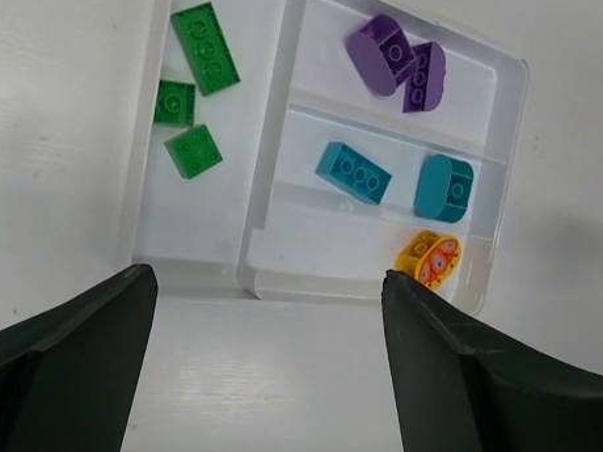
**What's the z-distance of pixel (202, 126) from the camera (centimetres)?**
38.8 centimetres

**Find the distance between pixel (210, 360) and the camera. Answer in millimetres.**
438 millimetres

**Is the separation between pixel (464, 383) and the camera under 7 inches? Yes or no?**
yes

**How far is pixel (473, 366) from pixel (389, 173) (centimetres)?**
43.0 centimetres

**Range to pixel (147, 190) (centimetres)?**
39.1 centimetres

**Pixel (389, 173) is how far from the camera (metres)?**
0.500 metres

